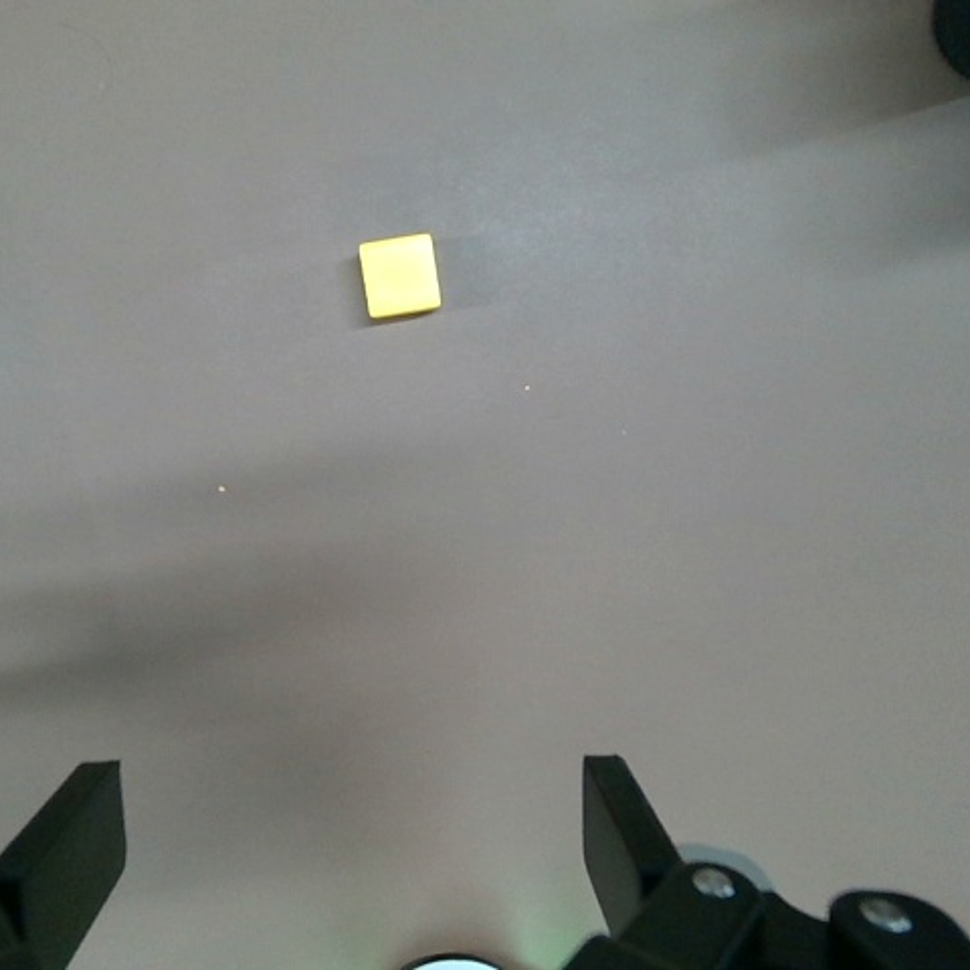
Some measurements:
Q: Would you need to slide right to line up with the block at (401, 275)? Return JSON.
A: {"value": true}
Q: How far forward of the tool tip is the block at (401, 275), along the tool axis? (in centimetres) Return JSON.
A: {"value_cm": 38.8}
Q: To aim straight at the block at (401, 275), how far up or down in the tool frame should the gripper travel? (in centimetres) Return JSON. Use signs: + is up.
A: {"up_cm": 16.0}
